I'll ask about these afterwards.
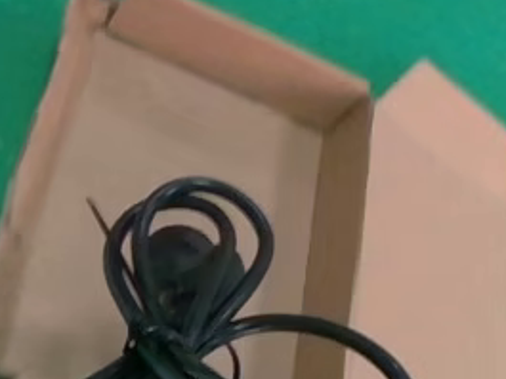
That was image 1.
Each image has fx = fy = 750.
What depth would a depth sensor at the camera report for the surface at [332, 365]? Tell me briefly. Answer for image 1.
The camera is 43.9 centimetres from the surface at [332, 365].

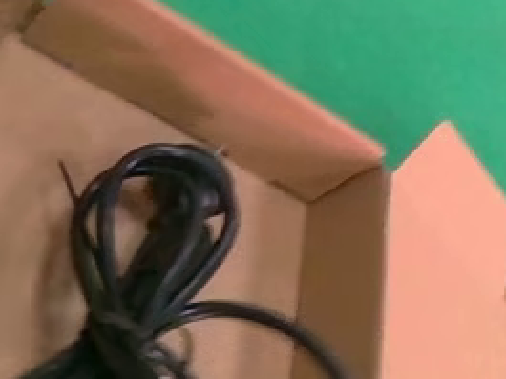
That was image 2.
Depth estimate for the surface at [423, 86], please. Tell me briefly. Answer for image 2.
51.0 centimetres from the camera.

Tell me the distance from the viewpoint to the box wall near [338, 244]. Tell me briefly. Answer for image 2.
Maybe 37.2 centimetres.

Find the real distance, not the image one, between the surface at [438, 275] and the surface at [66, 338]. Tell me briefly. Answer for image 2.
It comes to 20.5 centimetres.

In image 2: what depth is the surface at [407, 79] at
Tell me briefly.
It's about 50.1 centimetres away.

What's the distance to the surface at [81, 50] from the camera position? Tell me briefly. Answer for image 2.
31.7 centimetres from the camera.

